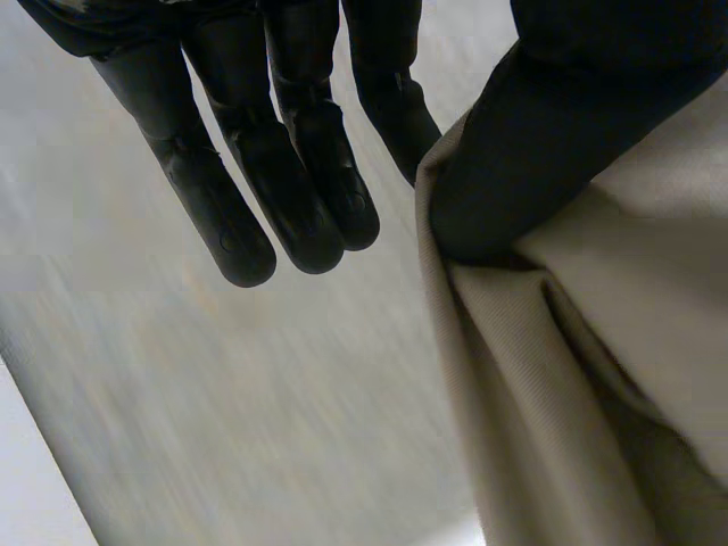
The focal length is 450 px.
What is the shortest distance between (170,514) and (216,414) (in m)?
0.142

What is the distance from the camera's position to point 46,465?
0.562 meters

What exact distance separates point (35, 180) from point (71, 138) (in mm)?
74

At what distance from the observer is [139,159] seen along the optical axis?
0.613 m

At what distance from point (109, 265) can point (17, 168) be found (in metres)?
0.185

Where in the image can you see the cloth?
(614, 375)

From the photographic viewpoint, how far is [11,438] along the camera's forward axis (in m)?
0.555

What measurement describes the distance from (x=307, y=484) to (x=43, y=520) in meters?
0.310

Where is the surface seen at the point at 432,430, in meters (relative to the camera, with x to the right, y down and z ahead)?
(0.092, 0.208, 0.602)

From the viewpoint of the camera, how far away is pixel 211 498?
0.583 meters

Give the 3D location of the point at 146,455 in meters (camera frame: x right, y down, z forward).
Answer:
(-0.289, 0.236, 0.585)

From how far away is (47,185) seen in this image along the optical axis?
1.983 feet

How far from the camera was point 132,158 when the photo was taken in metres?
0.613

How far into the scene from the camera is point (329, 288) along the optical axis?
612 mm

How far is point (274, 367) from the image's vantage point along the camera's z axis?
1.969 ft
